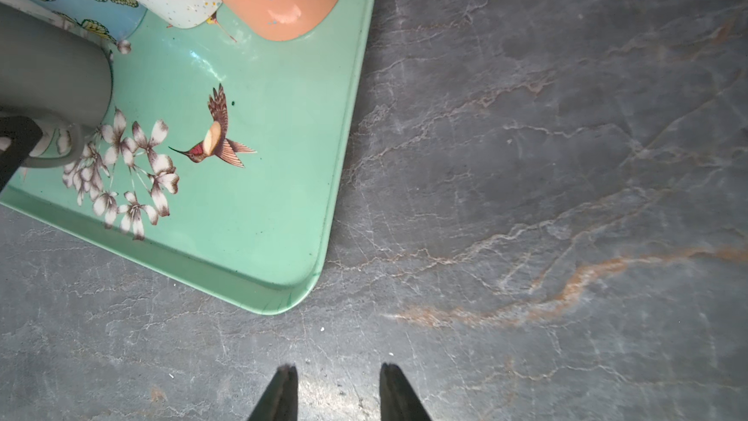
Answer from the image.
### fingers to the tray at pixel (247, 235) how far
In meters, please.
approx. 0.139 meters

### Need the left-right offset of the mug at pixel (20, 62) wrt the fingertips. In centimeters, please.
23.9 centimeters left

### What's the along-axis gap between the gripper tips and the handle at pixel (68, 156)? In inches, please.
approx. 8.0 inches

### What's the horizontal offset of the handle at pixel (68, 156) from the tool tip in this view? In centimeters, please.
26.0 centimeters left

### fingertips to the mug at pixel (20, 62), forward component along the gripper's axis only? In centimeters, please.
approx. 17.3 centimeters

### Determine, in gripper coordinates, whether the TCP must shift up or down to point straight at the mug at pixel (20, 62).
up

